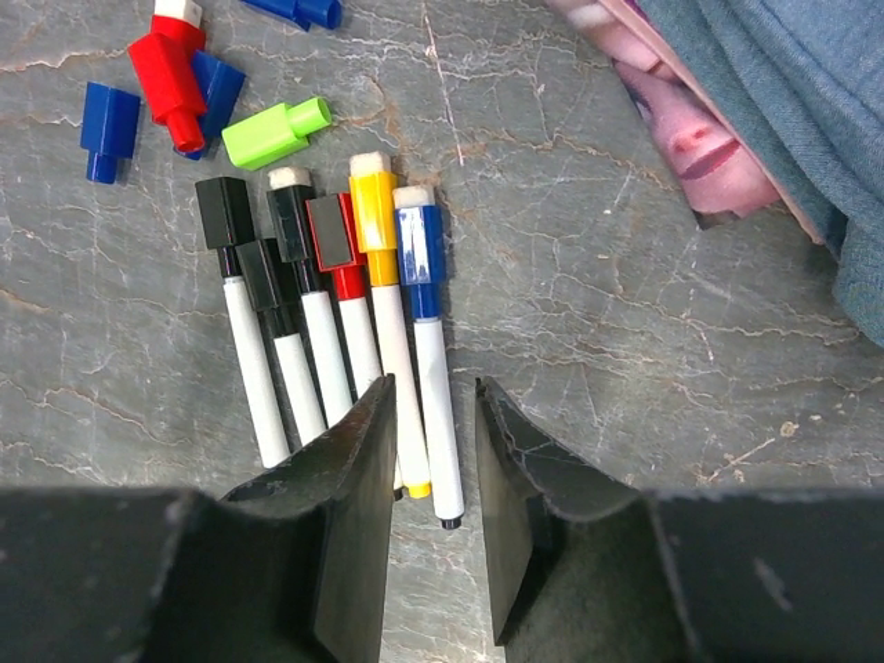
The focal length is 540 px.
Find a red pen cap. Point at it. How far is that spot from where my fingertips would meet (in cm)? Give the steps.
Where the fingertips would meet: pixel (435, 394), depth ~ 14.9 cm
Red pen cap: pixel (333, 224), depth ~ 16.9 cm
Forward = object depth - fingertip depth = 16.9 - 14.9 = 2.0 cm
Right of the fingertips ~ -3.2 cm
Down from the fingertips ~ -5.1 cm
Distance = sqrt(forward**2 + right**2 + down**2) = sqrt(2.0**2 + (-3.2)**2 + (-5.1)**2) = 6.3 cm
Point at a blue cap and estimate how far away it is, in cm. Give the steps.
Pixel: (112, 109)
Opposite edges: (102, 181), (114, 88)
Size in the image = sqrt((114 - 102)**2 + (181 - 88)**2) = 94 px
Actual size ~ 3.2 cm
Distance = focal length * actual size / size in the image = 540 * 3.2 / 94 = 18.4 cm
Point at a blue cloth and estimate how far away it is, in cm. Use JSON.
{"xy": [790, 69], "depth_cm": 11.2}
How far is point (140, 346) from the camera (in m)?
0.21
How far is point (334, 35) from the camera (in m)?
0.17
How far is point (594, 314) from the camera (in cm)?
16.6
